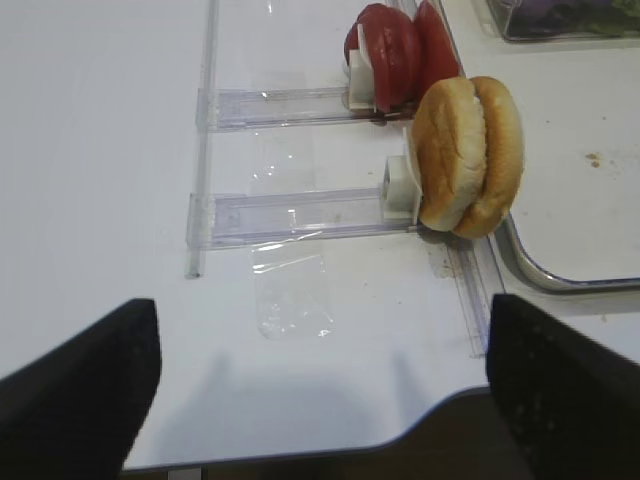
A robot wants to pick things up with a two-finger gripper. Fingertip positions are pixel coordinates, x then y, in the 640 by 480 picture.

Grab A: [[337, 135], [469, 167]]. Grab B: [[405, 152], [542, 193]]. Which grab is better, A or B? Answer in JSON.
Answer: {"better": "B", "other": "finger_hits_object"}

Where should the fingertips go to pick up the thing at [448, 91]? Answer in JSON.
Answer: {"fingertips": [[395, 121], [548, 173]]}

